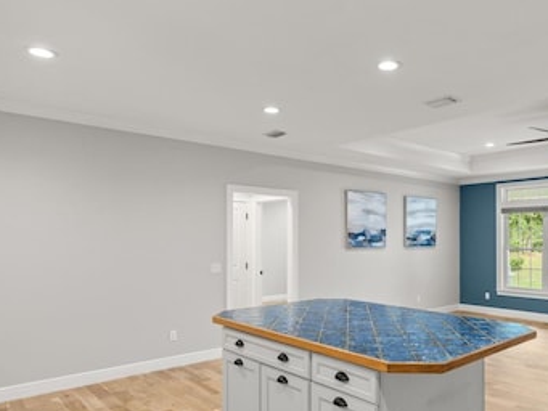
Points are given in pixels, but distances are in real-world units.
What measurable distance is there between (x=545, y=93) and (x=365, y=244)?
12.8 ft

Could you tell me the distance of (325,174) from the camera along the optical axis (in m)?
6.51

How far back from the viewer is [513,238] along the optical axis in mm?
7518

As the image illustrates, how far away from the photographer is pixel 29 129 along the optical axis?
4402mm

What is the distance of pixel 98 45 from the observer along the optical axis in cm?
300

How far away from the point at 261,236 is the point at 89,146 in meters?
4.79

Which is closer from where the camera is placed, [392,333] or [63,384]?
[392,333]

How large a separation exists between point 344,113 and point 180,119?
164cm

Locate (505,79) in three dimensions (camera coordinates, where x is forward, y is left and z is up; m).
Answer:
(3.13, -1.70, 0.92)

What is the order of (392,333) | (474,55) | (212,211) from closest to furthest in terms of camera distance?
(392,333) → (474,55) → (212,211)

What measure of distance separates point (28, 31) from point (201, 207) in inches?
107

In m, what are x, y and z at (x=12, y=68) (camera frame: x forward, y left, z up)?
(3.48, 1.77, 0.93)

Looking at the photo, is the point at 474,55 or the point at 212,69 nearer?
the point at 474,55

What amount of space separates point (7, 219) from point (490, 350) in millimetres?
4034

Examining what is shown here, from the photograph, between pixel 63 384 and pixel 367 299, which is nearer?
pixel 63 384

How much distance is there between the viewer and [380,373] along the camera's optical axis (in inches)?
72.4

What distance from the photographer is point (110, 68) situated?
337 centimetres

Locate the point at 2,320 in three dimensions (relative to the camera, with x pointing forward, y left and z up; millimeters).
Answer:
(4150, 2270, -998)

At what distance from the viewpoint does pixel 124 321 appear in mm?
4708

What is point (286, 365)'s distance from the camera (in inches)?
92.1

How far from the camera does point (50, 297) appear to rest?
4.37m

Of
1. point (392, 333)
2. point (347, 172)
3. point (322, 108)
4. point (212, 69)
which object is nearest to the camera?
point (392, 333)

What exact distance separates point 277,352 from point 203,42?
6.16 feet
